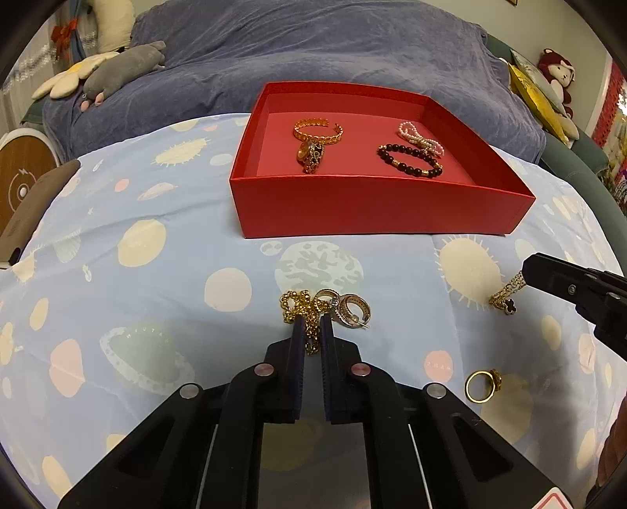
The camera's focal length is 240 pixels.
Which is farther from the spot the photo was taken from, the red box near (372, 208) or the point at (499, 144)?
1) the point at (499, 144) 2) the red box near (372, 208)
1
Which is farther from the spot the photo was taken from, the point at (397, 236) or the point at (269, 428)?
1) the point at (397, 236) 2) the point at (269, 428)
1
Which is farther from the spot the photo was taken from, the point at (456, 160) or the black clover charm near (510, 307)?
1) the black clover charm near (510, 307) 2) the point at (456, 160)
2
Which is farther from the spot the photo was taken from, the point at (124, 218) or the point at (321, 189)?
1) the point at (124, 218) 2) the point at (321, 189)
1
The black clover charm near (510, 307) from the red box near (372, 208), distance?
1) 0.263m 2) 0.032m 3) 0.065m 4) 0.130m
4
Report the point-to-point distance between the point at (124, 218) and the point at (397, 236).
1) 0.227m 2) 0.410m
1
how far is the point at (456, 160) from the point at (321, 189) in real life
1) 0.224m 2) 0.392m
1
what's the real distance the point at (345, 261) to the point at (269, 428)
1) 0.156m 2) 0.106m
2
